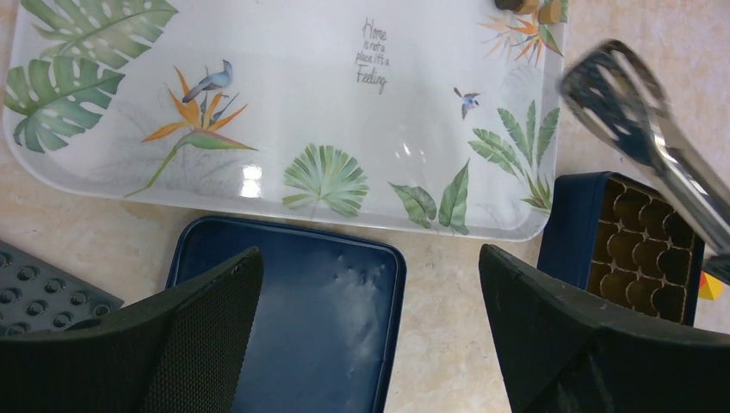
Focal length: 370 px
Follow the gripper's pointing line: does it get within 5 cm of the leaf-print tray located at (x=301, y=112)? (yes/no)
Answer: no
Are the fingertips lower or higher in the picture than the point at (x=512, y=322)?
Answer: higher
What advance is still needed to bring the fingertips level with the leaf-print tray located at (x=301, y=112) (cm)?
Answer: 17.1
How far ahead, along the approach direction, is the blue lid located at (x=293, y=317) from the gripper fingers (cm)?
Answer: 4.5
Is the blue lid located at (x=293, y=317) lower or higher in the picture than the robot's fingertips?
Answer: lower
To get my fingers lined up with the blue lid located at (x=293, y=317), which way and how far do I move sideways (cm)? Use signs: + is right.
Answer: -6.4
